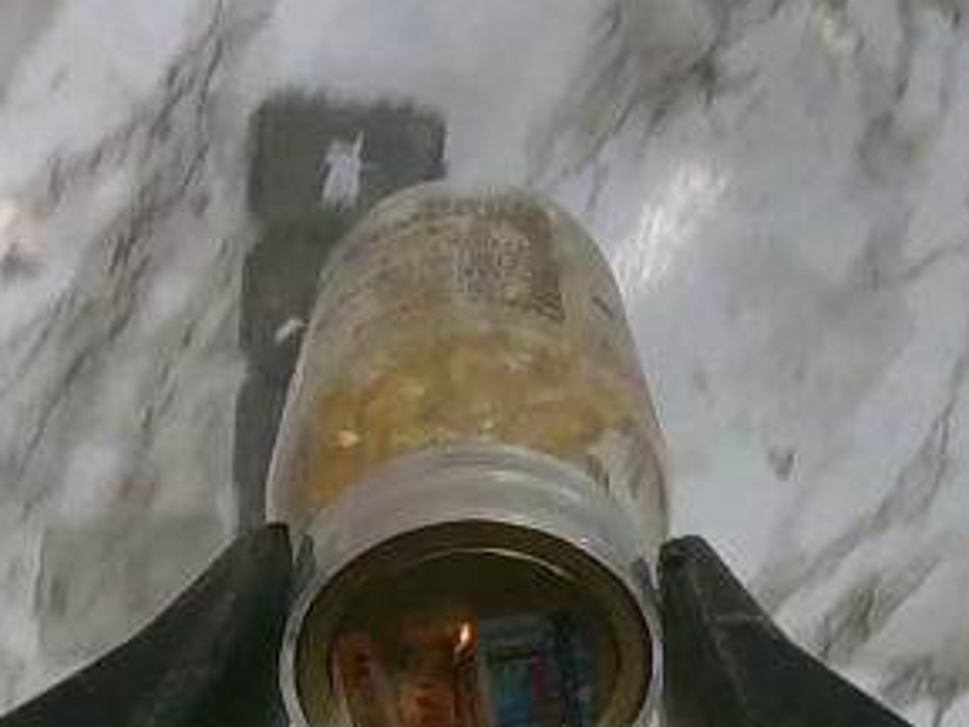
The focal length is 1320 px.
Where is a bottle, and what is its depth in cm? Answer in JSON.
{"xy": [469, 466], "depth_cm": 13.5}
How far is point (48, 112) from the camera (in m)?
0.274
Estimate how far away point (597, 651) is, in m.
0.133
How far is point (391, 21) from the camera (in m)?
0.287
